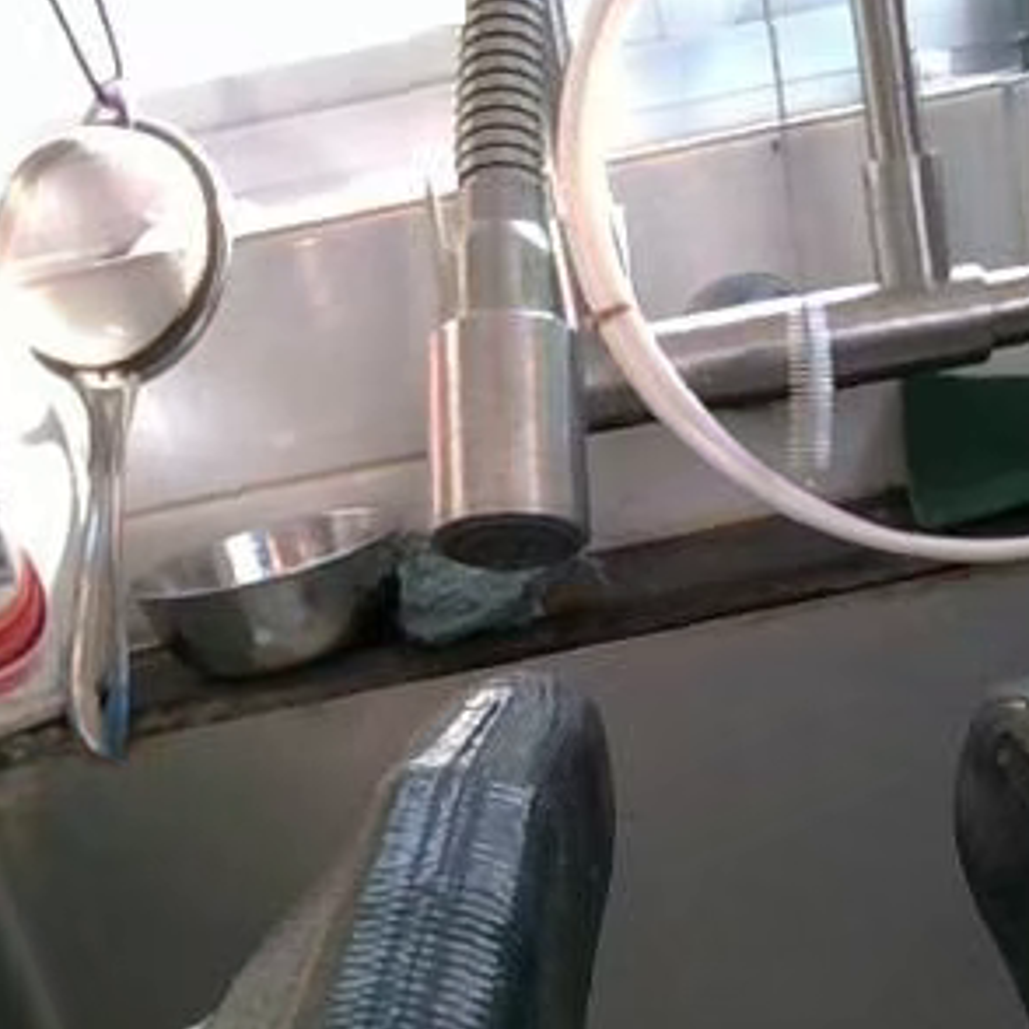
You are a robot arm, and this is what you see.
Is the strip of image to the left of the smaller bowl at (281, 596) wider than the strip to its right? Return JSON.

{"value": "no"}

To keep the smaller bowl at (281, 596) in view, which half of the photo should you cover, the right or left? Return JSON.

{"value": "right"}

